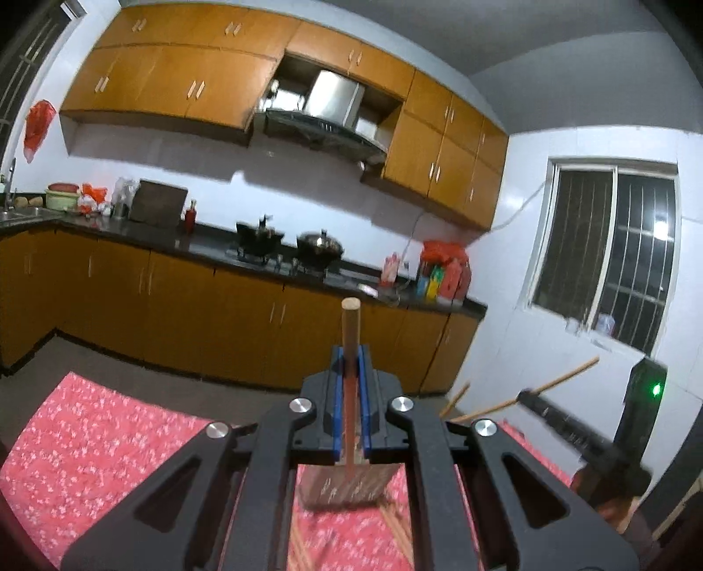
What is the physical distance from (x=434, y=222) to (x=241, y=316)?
179.4 cm

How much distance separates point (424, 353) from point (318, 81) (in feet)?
6.663

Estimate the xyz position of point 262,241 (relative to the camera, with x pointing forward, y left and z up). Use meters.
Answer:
(1.489, 0.505, 0.259)

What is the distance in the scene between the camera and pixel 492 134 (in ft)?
6.118

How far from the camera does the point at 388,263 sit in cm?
213.1

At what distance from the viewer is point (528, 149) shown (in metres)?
1.742

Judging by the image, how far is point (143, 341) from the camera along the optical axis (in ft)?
3.886

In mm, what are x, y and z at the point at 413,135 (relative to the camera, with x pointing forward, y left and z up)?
(1639, -440, 1058)

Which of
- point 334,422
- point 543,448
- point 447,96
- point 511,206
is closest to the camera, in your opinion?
point 334,422

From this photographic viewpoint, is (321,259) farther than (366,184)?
No

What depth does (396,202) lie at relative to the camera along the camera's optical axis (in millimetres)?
2126

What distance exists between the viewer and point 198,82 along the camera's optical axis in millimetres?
1076

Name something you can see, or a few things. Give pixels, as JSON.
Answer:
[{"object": "wooden chopstick", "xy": [350, 324]}]

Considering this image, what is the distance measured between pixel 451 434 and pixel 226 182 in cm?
196.9

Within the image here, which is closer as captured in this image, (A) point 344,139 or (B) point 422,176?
(A) point 344,139

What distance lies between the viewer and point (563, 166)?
1.495 meters

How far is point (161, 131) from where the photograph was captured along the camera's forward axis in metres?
1.356

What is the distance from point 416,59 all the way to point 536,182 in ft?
4.461
